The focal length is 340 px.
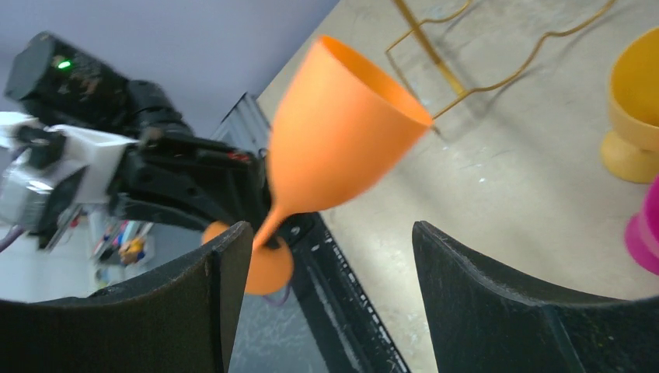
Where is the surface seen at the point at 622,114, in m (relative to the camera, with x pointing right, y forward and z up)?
(0.207, 0.240, 0.056)

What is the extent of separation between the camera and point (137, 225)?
0.874 metres

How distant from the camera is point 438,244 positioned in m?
0.114

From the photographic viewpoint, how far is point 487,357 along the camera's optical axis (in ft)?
0.253

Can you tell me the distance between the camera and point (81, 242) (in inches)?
98.00

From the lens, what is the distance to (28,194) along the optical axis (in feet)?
0.641

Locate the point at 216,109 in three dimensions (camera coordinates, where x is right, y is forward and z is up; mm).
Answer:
(-278, 784, 191)

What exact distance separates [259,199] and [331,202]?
0.365 ft

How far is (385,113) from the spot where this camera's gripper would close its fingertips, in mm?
61

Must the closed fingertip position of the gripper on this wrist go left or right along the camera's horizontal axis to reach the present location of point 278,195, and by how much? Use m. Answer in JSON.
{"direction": "left", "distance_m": 0.036}

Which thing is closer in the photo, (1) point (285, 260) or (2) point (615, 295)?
(1) point (285, 260)

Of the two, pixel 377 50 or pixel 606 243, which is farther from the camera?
pixel 377 50

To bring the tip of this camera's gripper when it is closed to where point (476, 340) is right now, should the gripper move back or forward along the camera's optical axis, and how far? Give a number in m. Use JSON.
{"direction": "back", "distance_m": 0.067}

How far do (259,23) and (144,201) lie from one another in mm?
557

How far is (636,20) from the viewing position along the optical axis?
38.7 centimetres

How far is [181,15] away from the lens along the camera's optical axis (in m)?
0.606

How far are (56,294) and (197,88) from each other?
249.9cm

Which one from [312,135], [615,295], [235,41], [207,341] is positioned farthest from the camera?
[235,41]

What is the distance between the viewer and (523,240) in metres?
0.403

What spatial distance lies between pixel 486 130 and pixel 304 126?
35.8 centimetres

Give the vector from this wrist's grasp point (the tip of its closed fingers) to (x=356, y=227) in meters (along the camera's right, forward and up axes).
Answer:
(0.034, 0.393, -0.041)

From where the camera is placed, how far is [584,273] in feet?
1.191

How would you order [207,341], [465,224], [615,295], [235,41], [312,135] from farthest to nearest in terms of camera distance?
[235,41] → [465,224] → [615,295] → [312,135] → [207,341]

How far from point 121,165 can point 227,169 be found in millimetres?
77

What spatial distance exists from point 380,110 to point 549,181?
33.4 cm

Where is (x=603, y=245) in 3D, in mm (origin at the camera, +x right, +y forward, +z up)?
(288, 359, -57)

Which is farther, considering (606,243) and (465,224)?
(465,224)
